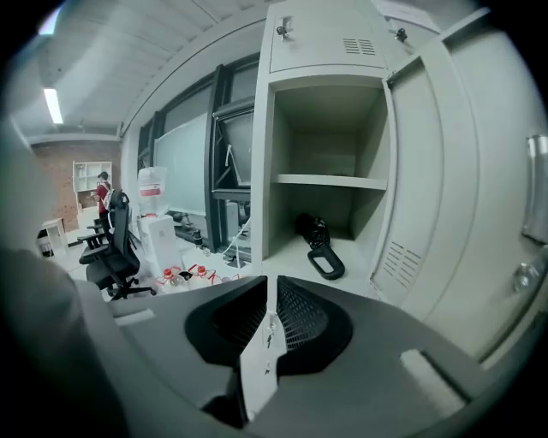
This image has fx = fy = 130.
farther from viewpoint the spot at pixel (x=167, y=145) vs the black folded umbrella near (x=316, y=237) - The spot at pixel (x=167, y=145).
the spot at pixel (x=199, y=245) camera range - 137.1 cm.
viewer distance to the spot at pixel (x=237, y=160) - 131.5 cm.
spatial distance the spot at pixel (x=294, y=238) to the black folded umbrella near (x=316, y=237) - 10.6 cm.
est. distance the spot at pixel (x=256, y=162) to the spot at pixel (x=167, y=145) - 235.1 cm.
depth margin the spot at pixel (x=294, y=238) over the spot at pixel (x=256, y=162) - 19.2 cm.
depth to the spot at pixel (x=265, y=130) - 24.1 cm.
the spot at pixel (x=265, y=130) to the spot at pixel (x=199, y=245) straight line - 151.3 cm.
